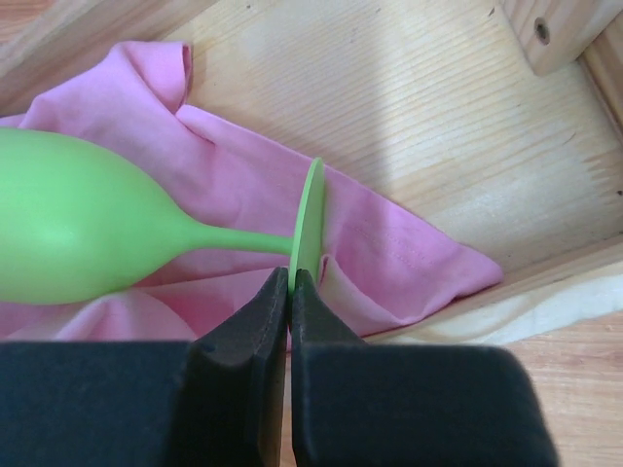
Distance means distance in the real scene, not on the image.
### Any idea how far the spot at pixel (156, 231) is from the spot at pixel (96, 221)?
Around 0.022m.

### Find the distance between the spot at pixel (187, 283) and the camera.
Around 0.210m.

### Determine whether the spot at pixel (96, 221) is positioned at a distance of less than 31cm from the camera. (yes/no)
Yes.

